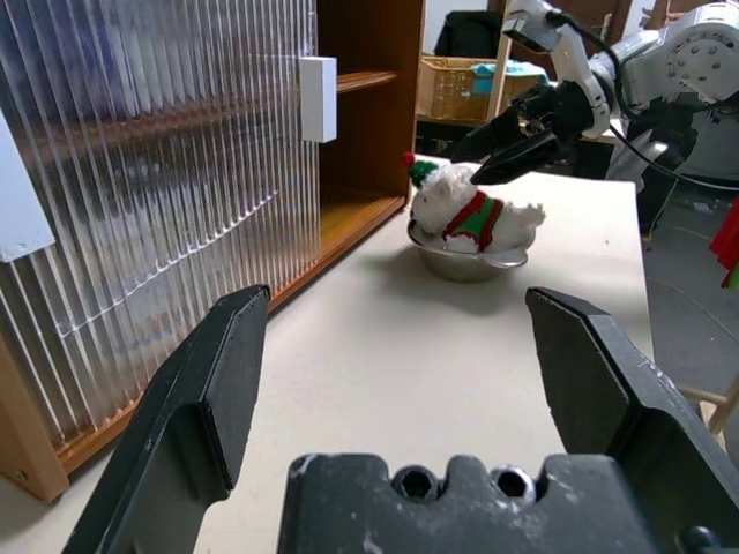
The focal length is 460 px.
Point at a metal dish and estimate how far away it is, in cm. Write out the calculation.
Location: (455, 266)
Edges: (419, 249), (526, 259)
Span in pixels = sqrt((526 - 419)^2 + (259 - 249)^2) = 107 px
True span ≈ 9.3 cm
Distance = focal length * true span / span in pixels = 460 * 9.3 / 107 = 40.0 cm
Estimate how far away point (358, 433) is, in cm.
25.9
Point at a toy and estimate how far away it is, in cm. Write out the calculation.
Location: (473, 222)
Edges: (417, 187), (529, 244)
Span in pixels = sqrt((529 - 417)^2 + (244 - 187)^2) = 126 px
True span ≈ 12.0 cm
Distance = focal length * true span / span in pixels = 460 * 12.0 / 126 = 43.8 cm
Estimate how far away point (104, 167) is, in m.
0.218
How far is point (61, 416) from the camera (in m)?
0.226
